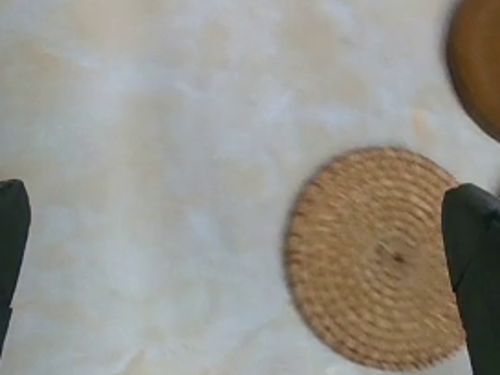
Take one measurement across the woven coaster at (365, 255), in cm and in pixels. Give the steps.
True size ≈ 10.4 cm
Opposite edges: (367, 149), (377, 366)
Apparent size = √((377 - 367)² + (366 - 149)²) = 217 px
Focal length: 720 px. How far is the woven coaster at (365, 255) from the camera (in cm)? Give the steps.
Distance = focal length · true size / apparent size = 720 · 10.4 / 217 = 34.5 cm
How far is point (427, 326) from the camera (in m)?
0.343
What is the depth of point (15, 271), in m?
0.145
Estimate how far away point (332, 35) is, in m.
0.375
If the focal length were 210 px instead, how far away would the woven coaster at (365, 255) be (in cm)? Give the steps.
Distance = focal length · true size / apparent size = 210 · 10.4 / 217 = 10.1 cm
